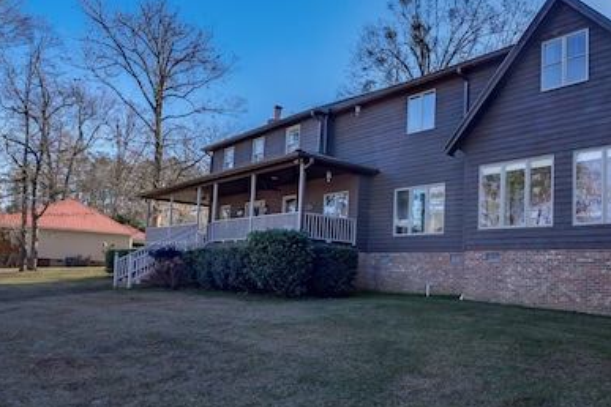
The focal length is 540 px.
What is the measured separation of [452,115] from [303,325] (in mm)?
8696

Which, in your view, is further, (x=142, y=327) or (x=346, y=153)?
(x=346, y=153)

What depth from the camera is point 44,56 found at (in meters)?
29.5

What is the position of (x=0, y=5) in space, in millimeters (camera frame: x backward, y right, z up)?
(-24806, -12939, 8576)

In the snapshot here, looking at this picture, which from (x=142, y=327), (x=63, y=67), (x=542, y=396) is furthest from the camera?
(x=63, y=67)

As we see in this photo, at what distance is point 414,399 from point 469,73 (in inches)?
469

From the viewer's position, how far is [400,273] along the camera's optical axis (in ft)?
53.5

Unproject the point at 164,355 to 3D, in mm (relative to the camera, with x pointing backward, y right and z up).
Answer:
(-7638, -1815, -2001)

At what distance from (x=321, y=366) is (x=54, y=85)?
2781 cm

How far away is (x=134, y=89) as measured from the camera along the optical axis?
108 ft

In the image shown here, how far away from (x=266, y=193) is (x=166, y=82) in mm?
13568

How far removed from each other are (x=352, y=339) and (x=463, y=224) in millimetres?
7141

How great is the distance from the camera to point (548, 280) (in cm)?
1149

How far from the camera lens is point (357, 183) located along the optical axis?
18.0 m

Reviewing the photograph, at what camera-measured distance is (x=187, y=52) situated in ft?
108

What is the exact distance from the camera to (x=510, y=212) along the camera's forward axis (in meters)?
12.6

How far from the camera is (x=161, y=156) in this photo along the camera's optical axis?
33183 millimetres

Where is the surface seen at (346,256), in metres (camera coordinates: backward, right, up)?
(-15.22, 1.19, -1.46)

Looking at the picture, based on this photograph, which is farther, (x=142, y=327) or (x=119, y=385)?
(x=142, y=327)

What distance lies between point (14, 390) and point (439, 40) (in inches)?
1055

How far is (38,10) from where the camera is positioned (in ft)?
89.0

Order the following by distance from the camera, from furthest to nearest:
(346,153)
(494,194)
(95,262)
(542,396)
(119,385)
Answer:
(95,262), (346,153), (494,194), (119,385), (542,396)

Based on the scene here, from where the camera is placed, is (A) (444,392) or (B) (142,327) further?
(B) (142,327)
